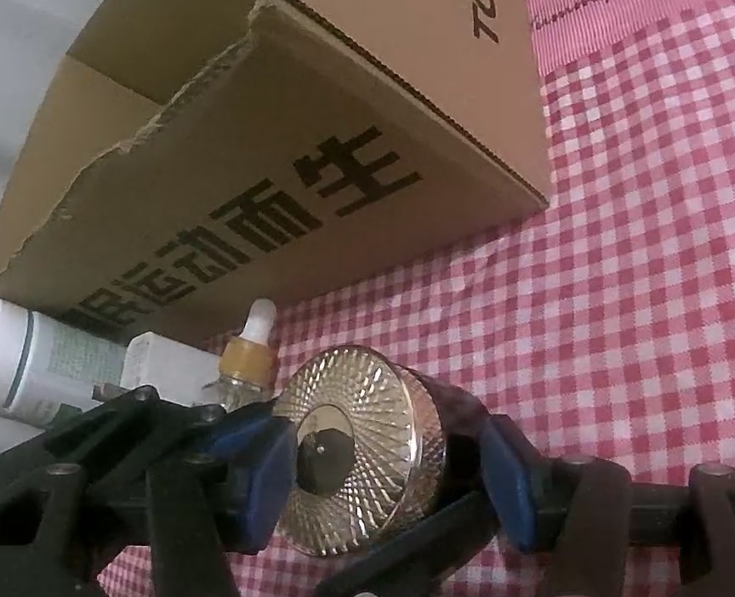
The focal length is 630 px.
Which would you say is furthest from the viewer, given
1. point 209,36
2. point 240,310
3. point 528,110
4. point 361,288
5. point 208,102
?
point 209,36

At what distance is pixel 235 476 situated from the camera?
9.9 cm

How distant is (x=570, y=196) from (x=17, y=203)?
32.4cm

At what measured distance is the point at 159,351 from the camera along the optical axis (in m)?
0.254

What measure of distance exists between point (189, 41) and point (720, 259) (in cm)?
35.6

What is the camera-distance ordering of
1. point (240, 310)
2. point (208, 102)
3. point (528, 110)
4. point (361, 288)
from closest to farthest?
point (208, 102) < point (528, 110) < point (361, 288) < point (240, 310)

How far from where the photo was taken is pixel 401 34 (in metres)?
0.148

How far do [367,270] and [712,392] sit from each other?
12.8cm

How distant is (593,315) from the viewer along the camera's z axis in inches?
6.40

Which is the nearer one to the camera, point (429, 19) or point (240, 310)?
point (429, 19)

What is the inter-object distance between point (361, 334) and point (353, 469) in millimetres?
99

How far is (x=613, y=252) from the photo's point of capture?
165 millimetres

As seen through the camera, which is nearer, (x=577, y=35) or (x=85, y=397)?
(x=577, y=35)

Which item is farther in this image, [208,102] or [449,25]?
[449,25]

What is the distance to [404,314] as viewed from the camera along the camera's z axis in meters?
0.216

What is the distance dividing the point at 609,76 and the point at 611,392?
0.101 m

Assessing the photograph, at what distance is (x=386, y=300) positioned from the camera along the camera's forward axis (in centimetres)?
22.5

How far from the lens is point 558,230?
0.181m

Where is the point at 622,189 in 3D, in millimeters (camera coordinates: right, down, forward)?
(72, -31, 169)

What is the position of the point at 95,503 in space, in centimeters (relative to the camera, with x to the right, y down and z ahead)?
(-4.1, 3.1, 8.7)

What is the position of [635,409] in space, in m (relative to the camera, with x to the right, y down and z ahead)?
(0.066, 0.028, 0.145)

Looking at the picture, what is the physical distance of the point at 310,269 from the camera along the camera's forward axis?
0.229 metres
